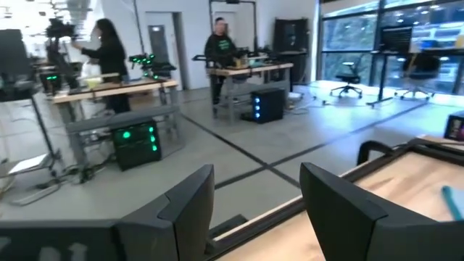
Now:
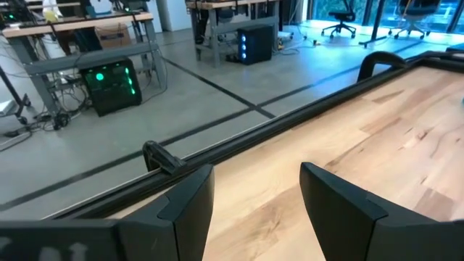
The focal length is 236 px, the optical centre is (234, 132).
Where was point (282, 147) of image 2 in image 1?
[293, 231]
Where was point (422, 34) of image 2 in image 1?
[427, 95]
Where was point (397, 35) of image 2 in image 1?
[403, 96]
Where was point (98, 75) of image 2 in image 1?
[125, 133]
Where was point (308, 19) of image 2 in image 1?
[317, 80]
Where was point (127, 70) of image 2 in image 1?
[151, 129]
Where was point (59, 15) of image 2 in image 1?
[99, 82]
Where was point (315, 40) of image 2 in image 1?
[324, 101]
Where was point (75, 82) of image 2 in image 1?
[104, 139]
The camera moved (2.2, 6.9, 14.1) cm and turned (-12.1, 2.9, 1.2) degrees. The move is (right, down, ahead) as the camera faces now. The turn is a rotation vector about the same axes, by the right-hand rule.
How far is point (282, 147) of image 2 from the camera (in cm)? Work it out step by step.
Same point in image 1: (293, 231)
Lens distortion: small
Corrected for the turn = (293, 231) rotated by (12.1, -2.9, -1.2) degrees = (279, 175)
Parallax in y = 175 - 147 = 28 px
Pixels from centre = 175 - 132 = 43 px
Depth = (focal length · move down - pixels from centre · move ahead) / parallax = (236 · 6.9 - 43 · 14.1) / 28 = (1628.4 - 606.3) / 28 = 1022.1 / 28 = 36.5 cm
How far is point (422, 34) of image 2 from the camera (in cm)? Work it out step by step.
Same point in image 1: (427, 95)
Lens distortion: small
Corrected for the turn = (427, 95) rotated by (12.1, -2.9, -1.2) degrees = (417, 40)
Parallax in y = 40 - 34 = 6 px, too small to triangulate
Depth by eye ≈ 412.8 cm
